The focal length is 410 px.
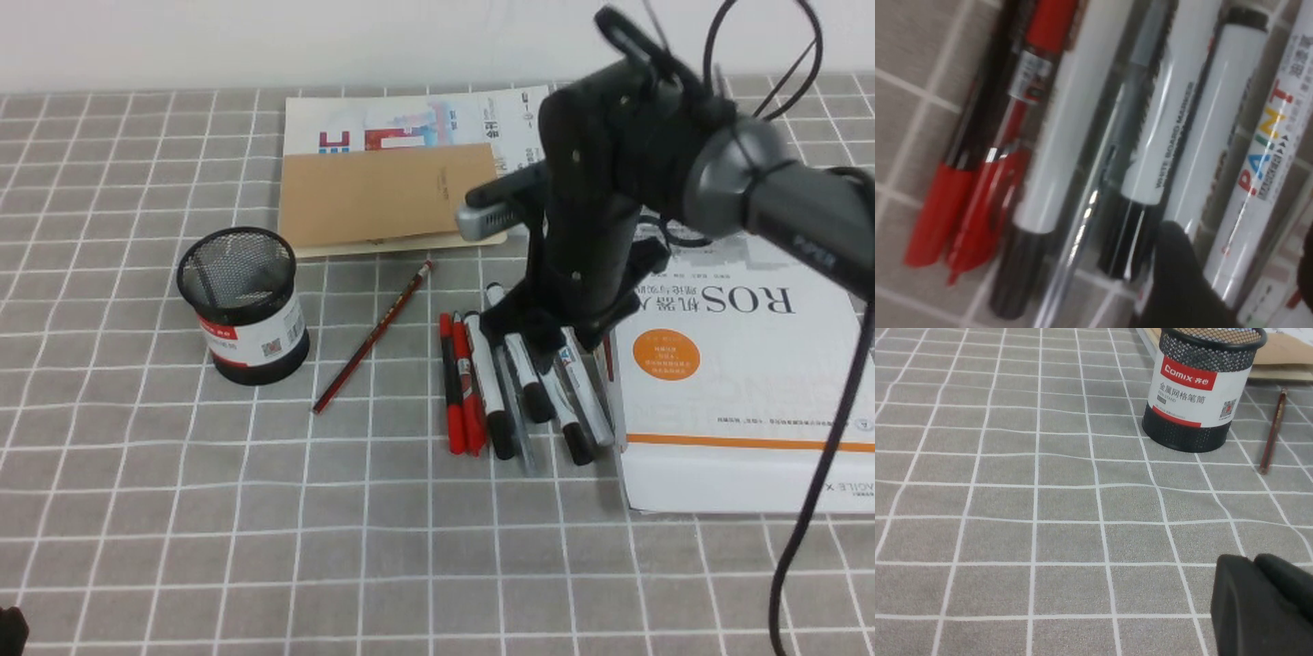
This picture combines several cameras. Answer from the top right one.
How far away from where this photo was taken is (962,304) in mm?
174

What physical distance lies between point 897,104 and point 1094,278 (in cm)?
10.4

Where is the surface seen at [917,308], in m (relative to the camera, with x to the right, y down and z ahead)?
(-0.071, 0.058, 0.173)

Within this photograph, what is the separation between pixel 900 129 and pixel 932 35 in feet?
0.117

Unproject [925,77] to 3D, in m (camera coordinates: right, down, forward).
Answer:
(-0.058, -0.032, 0.148)

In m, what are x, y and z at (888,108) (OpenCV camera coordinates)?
(-0.072, -0.022, 0.150)

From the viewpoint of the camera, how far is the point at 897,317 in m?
0.174

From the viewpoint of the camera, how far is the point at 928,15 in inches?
5.64

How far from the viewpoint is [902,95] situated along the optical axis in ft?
0.490

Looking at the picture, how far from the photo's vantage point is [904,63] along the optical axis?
5.77 inches

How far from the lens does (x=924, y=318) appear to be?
17.5 centimetres

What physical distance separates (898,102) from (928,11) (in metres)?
0.034

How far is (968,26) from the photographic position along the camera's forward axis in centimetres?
14.5

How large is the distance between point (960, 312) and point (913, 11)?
0.390 ft

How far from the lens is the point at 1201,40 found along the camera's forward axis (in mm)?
147

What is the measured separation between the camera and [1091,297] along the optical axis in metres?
0.174
